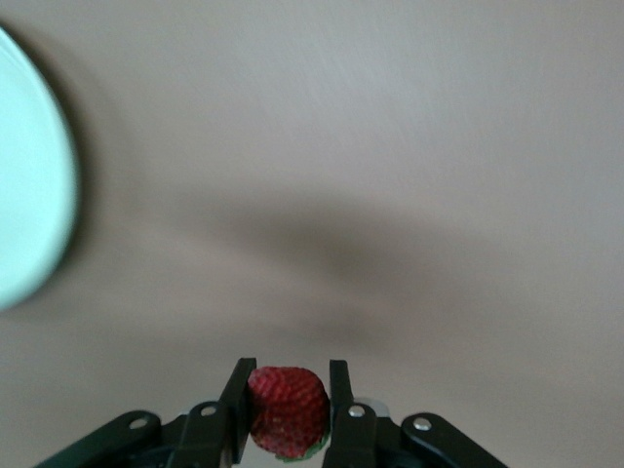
Prompt: Tell me the distance between the camera and pixel (593, 429).
Response: approx. 10.1 inches

Prompt: depth check: pixel (355, 128) vs pixel (156, 331), which is farther
Response: pixel (156, 331)

Prompt: what is distance of pixel (488, 413) to the camera
Response: approx. 10.2 inches

